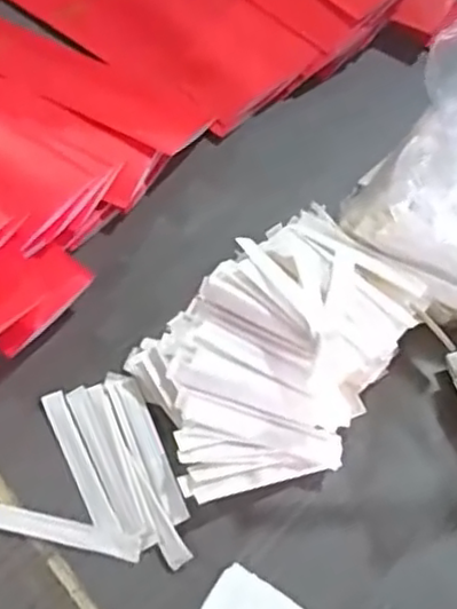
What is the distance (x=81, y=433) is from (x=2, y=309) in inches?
3.49

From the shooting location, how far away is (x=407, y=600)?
0.435 meters

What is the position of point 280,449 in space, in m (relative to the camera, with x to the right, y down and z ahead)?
(0.029, 0.081, 0.449)

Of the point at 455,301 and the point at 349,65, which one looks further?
the point at 349,65

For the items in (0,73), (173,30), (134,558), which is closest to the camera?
(134,558)

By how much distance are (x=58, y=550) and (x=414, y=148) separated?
334 millimetres

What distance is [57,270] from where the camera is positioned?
0.478 m

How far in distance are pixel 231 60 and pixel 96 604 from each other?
410 millimetres

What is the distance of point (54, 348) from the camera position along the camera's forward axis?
487 mm

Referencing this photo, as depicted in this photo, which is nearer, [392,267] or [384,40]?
[392,267]

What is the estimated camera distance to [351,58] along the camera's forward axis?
2.046 feet

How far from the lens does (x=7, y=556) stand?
0.428m

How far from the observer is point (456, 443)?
472 millimetres

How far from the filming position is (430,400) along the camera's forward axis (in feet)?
1.601

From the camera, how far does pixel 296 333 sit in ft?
1.463

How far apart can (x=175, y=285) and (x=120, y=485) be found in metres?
0.135

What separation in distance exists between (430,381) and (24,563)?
26.7 cm

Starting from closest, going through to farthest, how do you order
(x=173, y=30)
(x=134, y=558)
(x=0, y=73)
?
(x=134, y=558) < (x=0, y=73) < (x=173, y=30)

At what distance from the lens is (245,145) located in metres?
0.580

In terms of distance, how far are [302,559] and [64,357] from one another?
0.607 ft

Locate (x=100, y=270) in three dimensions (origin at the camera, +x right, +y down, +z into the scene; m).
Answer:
(-0.090, -0.025, 0.515)

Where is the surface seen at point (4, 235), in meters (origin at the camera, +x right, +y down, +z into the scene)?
(-0.140, -0.044, 0.451)
